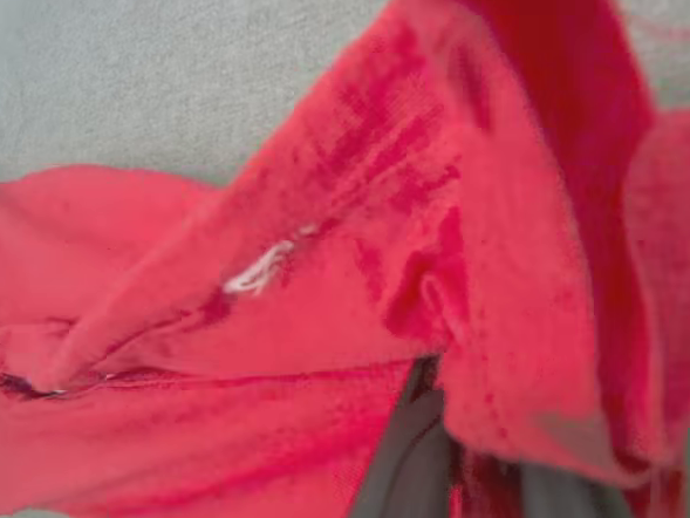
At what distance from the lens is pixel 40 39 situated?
362 mm

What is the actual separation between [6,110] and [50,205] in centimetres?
13.3

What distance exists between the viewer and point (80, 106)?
294mm

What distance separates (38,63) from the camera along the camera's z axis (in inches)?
13.92

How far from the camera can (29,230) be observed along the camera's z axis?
0.276 meters

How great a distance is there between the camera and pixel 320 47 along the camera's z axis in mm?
182

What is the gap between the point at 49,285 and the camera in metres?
0.256

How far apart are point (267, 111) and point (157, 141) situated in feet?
0.200

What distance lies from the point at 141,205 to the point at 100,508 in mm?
107

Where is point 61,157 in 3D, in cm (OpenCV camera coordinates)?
(-12.5, -4.6, 29.5)

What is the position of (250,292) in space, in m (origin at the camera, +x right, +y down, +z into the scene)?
(-0.023, 0.008, 0.155)

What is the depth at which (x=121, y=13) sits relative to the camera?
287 millimetres

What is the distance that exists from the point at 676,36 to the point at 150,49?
210 mm

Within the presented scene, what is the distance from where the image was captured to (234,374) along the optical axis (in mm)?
166
